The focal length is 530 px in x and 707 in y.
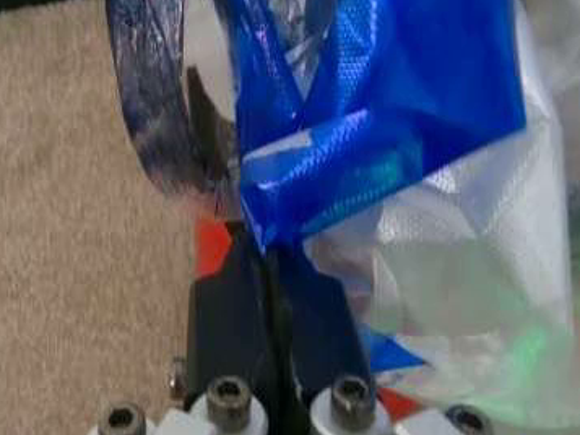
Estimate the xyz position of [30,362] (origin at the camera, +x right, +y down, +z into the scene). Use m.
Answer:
(-0.179, 0.075, 0.338)

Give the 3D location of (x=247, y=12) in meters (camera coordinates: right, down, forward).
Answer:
(-0.010, -0.035, 0.121)

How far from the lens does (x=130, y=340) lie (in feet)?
1.175

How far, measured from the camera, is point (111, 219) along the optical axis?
15.46 inches

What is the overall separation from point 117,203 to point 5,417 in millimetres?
143

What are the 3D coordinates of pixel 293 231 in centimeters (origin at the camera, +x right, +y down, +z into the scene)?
(0.0, 0.3, 12.6)

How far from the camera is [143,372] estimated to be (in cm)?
35.0

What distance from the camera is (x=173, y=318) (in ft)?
1.215

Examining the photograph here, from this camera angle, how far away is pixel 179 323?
0.370 meters

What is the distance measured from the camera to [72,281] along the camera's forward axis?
1.204ft

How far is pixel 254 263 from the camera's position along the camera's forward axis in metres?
0.124

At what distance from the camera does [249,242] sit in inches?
5.06

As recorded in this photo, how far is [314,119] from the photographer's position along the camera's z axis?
121mm
